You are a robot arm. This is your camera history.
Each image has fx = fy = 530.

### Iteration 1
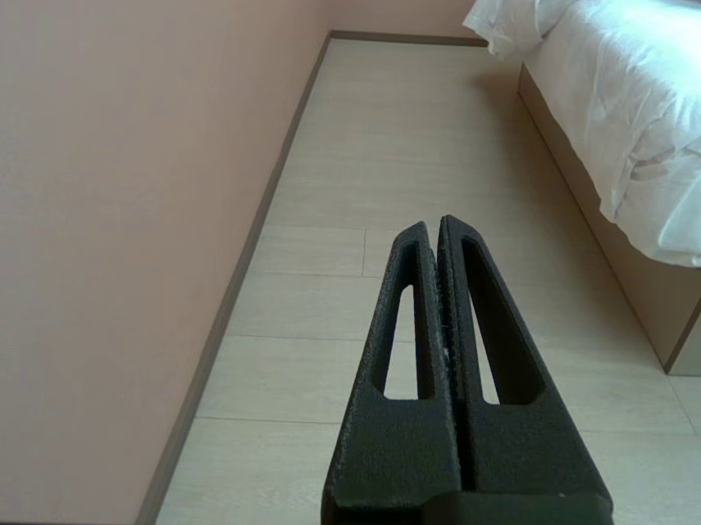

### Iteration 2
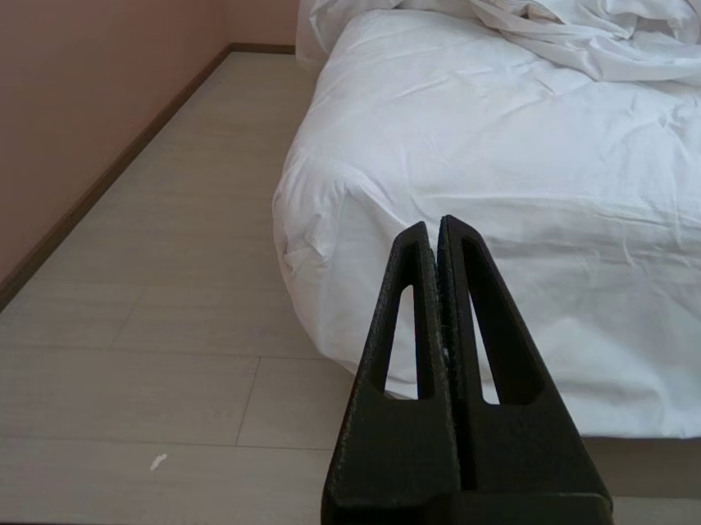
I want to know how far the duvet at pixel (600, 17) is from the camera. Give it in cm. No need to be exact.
The depth is 66 centimetres.
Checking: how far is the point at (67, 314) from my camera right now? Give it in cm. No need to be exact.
The point at (67, 314) sits about 113 centimetres away.
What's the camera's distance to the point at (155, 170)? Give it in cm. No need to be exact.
Maybe 162 centimetres.
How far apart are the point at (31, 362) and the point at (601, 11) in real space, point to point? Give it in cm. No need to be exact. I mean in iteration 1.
Somewhere around 110 centimetres.
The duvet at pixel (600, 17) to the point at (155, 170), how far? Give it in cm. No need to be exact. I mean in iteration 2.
It comes to 131 centimetres.
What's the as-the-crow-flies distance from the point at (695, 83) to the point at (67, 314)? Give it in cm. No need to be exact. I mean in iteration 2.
116 centimetres
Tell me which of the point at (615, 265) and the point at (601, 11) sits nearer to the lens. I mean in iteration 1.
The point at (601, 11) is nearer the lens.
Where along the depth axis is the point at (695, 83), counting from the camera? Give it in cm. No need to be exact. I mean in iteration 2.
About 60 centimetres.
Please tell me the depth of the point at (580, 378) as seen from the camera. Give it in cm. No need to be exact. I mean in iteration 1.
Around 97 centimetres.
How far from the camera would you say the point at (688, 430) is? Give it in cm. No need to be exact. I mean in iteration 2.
About 52 centimetres.
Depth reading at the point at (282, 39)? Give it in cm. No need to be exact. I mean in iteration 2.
Around 258 centimetres.
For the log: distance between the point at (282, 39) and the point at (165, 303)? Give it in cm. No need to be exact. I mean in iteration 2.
Close to 184 centimetres.
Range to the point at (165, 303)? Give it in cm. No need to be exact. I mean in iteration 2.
About 115 centimetres.
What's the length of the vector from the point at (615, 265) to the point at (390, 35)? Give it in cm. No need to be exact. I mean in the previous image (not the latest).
I get 200 centimetres.
